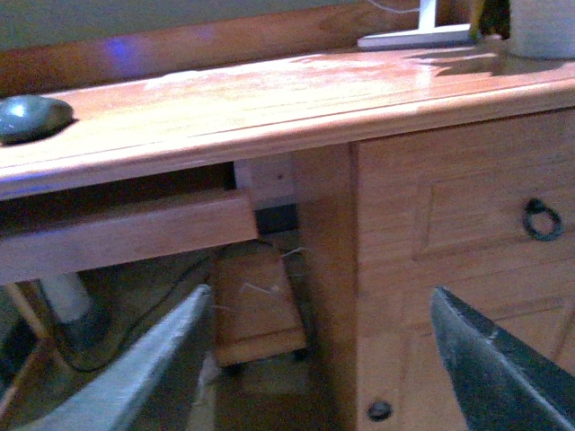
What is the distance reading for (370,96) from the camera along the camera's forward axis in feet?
1.165

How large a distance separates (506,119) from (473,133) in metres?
0.035

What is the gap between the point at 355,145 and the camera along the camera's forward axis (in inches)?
13.25

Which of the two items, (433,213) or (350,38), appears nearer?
(433,213)

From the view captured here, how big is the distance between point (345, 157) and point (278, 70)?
0.255 metres

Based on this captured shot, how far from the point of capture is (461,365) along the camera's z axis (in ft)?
0.282

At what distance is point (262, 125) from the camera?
310mm

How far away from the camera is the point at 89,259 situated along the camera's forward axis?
12.67 inches

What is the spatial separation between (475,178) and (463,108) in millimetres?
80

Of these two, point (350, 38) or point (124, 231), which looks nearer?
point (124, 231)

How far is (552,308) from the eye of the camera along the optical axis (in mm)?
495

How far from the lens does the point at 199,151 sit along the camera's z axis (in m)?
0.286

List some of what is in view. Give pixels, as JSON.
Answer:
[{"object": "drawer ring handle", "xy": [542, 219]}]

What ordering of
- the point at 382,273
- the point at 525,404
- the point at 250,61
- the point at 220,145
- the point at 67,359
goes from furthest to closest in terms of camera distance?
the point at 67,359 > the point at 250,61 > the point at 382,273 > the point at 220,145 > the point at 525,404

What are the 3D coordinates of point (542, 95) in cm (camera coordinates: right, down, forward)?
(22.9, -11.2, 31.9)

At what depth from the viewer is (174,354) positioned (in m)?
0.076

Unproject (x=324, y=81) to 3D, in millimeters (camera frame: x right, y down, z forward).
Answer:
(46, -172, 443)

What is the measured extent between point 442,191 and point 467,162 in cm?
3.7
